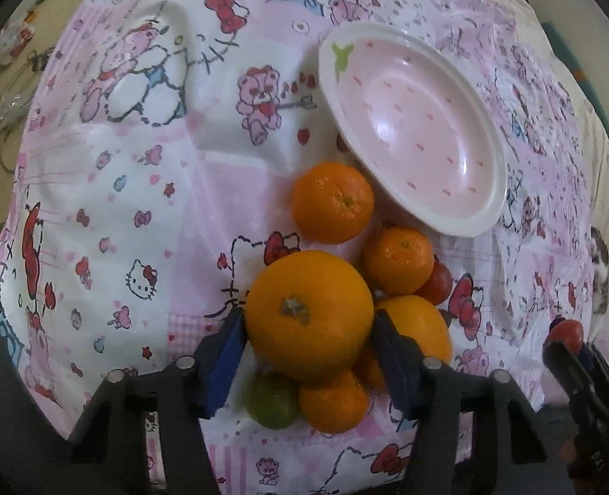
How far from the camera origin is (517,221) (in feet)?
0.653

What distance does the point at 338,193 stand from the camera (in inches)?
4.65

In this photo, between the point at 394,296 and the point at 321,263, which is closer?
the point at 321,263

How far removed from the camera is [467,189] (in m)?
0.184

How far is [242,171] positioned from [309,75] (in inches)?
3.28

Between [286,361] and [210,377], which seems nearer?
[210,377]

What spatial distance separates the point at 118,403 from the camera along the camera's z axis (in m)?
0.049

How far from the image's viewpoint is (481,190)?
180mm

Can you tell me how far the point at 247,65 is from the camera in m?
0.124

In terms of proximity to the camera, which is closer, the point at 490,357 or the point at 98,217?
the point at 98,217

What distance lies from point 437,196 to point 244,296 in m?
0.155

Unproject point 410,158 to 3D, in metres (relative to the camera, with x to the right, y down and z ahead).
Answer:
(0.081, -0.069, 0.173)

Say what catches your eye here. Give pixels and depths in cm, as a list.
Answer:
- large orange (306,289): 9.9 cm
- small tomato (438,279): 14.9 cm
- green fruit (272,400): 11.3 cm

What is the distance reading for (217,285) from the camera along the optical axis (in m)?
0.116

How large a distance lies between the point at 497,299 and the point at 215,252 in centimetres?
23.9

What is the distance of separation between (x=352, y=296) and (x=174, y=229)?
0.286 feet

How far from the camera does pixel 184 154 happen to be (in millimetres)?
114

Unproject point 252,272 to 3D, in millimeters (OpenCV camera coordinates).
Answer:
(-26, 12, 125)
